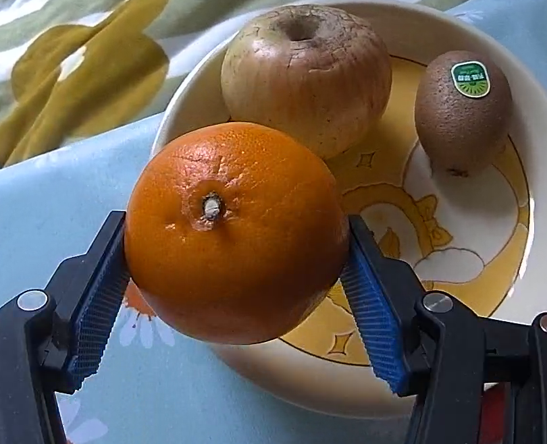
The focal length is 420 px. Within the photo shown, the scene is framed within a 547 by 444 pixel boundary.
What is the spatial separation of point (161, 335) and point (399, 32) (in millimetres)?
197

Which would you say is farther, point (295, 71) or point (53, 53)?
point (53, 53)

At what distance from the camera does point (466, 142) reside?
0.552ft

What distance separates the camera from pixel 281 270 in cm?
9.0

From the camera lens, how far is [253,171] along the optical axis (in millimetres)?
93

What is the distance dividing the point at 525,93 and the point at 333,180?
0.486 ft

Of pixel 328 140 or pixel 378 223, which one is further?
pixel 378 223

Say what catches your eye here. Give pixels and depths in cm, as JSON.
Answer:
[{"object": "brownish apple", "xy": [307, 79], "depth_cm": 14.3}, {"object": "kiwi", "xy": [462, 113], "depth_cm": 16.6}]

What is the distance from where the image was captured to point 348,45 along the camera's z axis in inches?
5.72

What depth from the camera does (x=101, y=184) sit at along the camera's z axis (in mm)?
207

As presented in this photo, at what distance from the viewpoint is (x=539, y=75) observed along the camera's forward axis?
219 millimetres

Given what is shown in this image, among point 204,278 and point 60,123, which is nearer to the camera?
point 204,278

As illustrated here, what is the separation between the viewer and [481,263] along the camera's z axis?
17.8 centimetres

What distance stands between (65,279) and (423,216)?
0.155m

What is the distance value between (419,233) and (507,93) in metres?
0.079

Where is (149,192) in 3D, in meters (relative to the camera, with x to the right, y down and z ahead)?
(-0.029, -0.006, 0.096)

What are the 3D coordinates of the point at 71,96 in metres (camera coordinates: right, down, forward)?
(-0.235, -0.138, 0.426)

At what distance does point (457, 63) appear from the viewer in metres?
0.174
